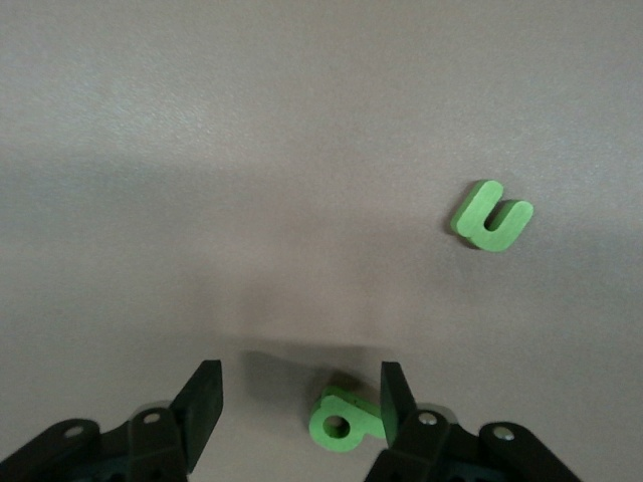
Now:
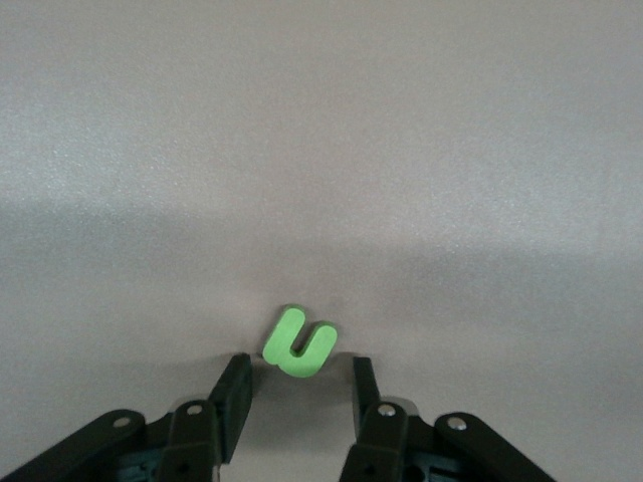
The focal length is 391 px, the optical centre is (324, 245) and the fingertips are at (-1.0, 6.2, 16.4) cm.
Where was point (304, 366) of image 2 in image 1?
[496, 240]
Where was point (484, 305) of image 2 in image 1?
out of view
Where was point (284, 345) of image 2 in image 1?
[479, 218]
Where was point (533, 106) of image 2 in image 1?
out of view
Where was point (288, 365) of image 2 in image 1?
[480, 238]
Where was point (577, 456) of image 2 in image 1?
out of view
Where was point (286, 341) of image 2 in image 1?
[482, 214]
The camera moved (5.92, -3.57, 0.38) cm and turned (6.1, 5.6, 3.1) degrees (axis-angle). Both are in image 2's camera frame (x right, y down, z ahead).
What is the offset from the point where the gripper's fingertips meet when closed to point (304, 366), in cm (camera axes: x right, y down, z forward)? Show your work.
In image 1: (496, 240)
Lens distortion: small
Without the rotation = (496, 240) rotated by (-6.1, -5.6, -3.1) degrees = (453, 273)
Disparity in x = 453 - 304 = 149 px
Pixels from centre = 453 - 324 = 129 px
Depth = (focal length × move right - pixels from centre × move ahead) / disparity = (391 × 5.92 - 129 × 0.38) / 149 = (2314.72 - 49.02) / 149 = 2265.7 / 149 = 15.2 cm
Right of the camera = (x - centre x) × depth / focal length = (304 - 324) × 15.2 / 391 = -0.8 cm
Down from the camera = (y - centre y) × depth / focal length = (366 - 245) × 15.2 / 391 = 4.7 cm
From the fingertips = (right, down, depth) - fingertips = (-0.8, 4.7, 15.2) - (-1.0, 6.2, 16.4) = (0.2, -1.5, -1.2) cm
Between the fingers? maybe
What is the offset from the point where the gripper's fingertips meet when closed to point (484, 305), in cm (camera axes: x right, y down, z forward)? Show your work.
In image 1: out of view, so can't triangulate
Estimated depth ≈ 16.2 cm
Right of the camera = (x - centre x) × depth / focal length = (484 - 324) × 16.2 / 391 = 6.6 cm
Down from the camera = (y - centre y) × depth / focal length = (305 - 245) × 16.2 / 391 = 2.5 cm
From the fingertips = (right, down, depth) - fingertips = (6.6, 2.5, 16.2) - (-1.0, 6.2, 16.4) = (7.6, -3.7, -0.2) cm
Between the fingers? no
